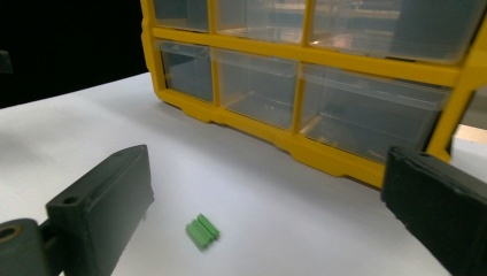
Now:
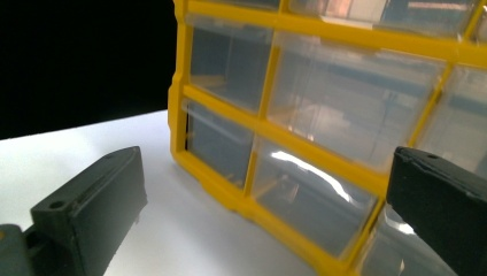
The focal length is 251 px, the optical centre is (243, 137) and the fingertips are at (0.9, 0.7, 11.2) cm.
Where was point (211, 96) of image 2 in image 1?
[174, 29]
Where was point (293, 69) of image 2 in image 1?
out of view
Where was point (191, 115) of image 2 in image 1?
[163, 52]
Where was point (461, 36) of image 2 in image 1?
out of view
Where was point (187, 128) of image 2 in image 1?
[164, 70]
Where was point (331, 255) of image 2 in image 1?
[283, 128]
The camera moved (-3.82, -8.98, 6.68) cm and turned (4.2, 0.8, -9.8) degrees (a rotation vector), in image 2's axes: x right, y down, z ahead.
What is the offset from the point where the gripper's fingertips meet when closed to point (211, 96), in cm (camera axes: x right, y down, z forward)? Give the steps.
Match in image 1: (174, 29)
Lens distortion: small
Without the rotation = (174, 29) rotated by (-4.2, -0.8, 9.8) degrees = (190, 40)
Shift in y = 40 - 96 = -56 px
Pixels from centre = 40 - 137 = -97 px
Depth = (focal length · move down - pixels from centre · move ahead) / shift = (251 · (-8.98) - (-97) · 6.68) / (-56) = (-2253.98 - (-647.96)) / (-56) = -1606.02 / (-56) = 28.7 cm
Right of the camera = (x - centre x) · depth / focal length = (211 - 243) · 28.7 / 251 = -3.7 cm
Down from the camera = (y - centre y) · depth / focal length = (96 - 137) · 28.7 / 251 = -4.7 cm
Offset = (right, down, depth) - fingertips = (-3.7, -4.7, 28.7) - (0.9, 0.7, 11.2) = (-4.6, -5.4, 17.5) cm
If I closed now, would that point be between the fingertips? no
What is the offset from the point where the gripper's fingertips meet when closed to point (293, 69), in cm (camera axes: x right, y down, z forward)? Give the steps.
Match in image 1: out of view, so can't triangulate
Estimated depth ≈ 21.1 cm
Right of the camera = (x - centre x) · depth / focal length = (293 - 243) · 21.1 / 251 = 4.2 cm
Down from the camera = (y - centre y) · depth / focal length = (69 - 137) · 21.1 / 251 = -5.7 cm
Offset = (right, down, depth) - fingertips = (4.2, -5.7, 21.1) - (0.9, 0.7, 11.2) = (3.3, -6.4, 9.9) cm
If I closed now, would that point be between the fingertips? no
